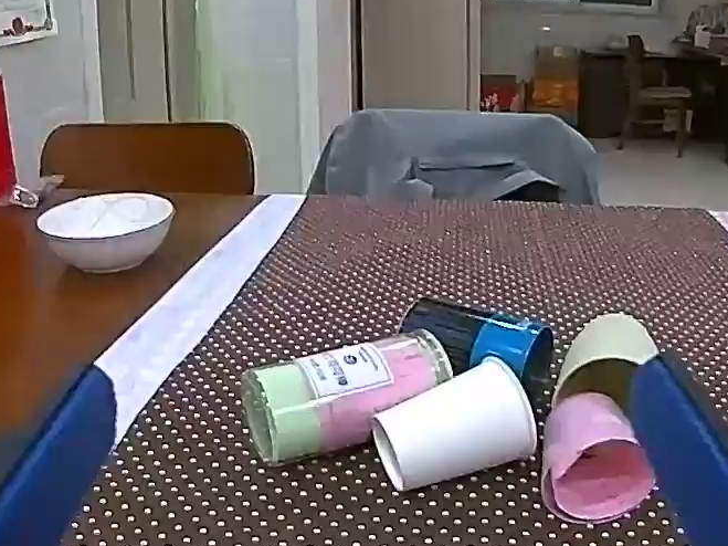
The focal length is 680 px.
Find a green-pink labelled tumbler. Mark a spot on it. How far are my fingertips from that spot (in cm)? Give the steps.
Where the fingertips would meet: at (368, 356), depth ≈ 13.1 cm
Green-pink labelled tumbler: at (344, 391), depth ≈ 41.6 cm
Ahead = object depth - fingertip depth = 41.6 - 13.1 = 28.5 cm
Right of the fingertips ≈ -1.6 cm
Down from the fingertips ≈ 10.0 cm
Total distance = √(ahead² + right² + down²) = √(28.5² + (-1.6)² + 10.0²) = 30.2 cm
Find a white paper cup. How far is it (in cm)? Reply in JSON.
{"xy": [454, 424], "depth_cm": 38.9}
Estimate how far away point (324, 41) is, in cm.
287.6
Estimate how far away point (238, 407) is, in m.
0.487
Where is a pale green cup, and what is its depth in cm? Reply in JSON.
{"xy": [603, 349], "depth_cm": 42.9}
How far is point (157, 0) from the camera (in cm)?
244.5
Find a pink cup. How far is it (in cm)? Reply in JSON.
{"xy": [591, 454], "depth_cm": 36.3}
